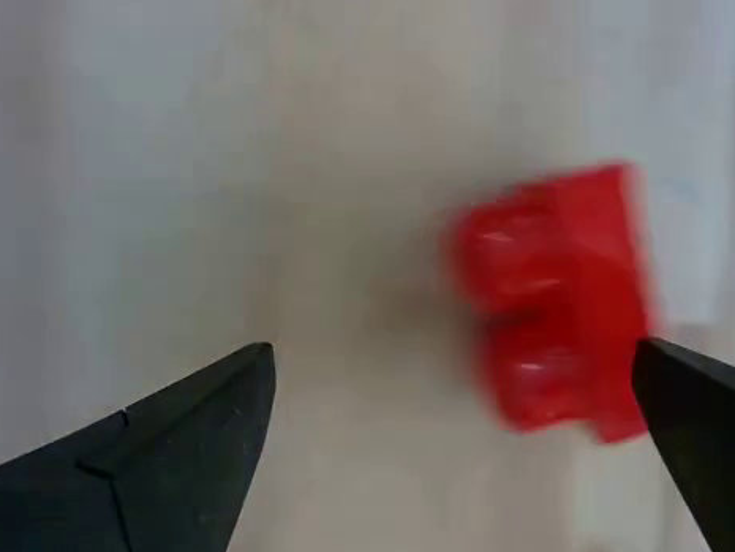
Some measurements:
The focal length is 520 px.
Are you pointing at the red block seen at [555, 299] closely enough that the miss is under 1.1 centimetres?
No.
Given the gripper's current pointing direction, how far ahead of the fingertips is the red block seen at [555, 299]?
Around 14 millimetres to go.
